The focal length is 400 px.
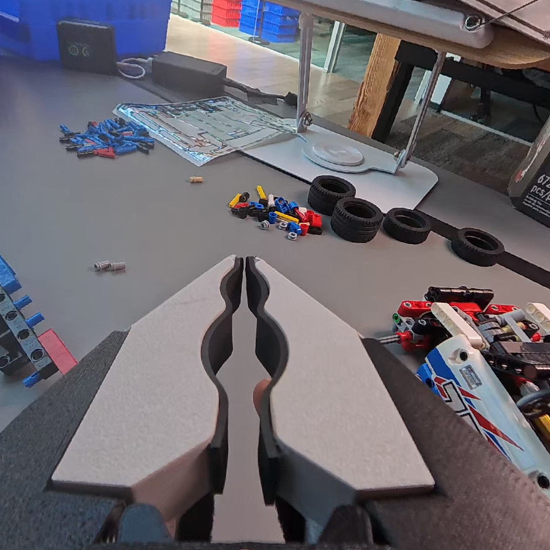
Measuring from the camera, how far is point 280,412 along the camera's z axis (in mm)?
75

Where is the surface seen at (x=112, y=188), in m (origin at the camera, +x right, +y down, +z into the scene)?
(-0.149, -0.077, 0.359)

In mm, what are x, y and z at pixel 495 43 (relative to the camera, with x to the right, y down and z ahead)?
(172, -182, 343)

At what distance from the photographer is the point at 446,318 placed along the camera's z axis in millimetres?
240

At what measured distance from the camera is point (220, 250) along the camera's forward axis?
31.7 centimetres

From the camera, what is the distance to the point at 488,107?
3573 mm

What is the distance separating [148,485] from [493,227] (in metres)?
0.46

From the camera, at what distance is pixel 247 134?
505mm

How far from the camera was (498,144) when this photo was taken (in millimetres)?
3208

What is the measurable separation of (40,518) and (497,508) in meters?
0.07

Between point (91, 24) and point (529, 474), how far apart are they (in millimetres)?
686

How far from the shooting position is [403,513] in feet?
0.20

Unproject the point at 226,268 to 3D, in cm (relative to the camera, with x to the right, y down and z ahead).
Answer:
(-1.5, -0.1, 12.2)

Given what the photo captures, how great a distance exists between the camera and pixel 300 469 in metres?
0.07

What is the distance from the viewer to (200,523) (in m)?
0.16
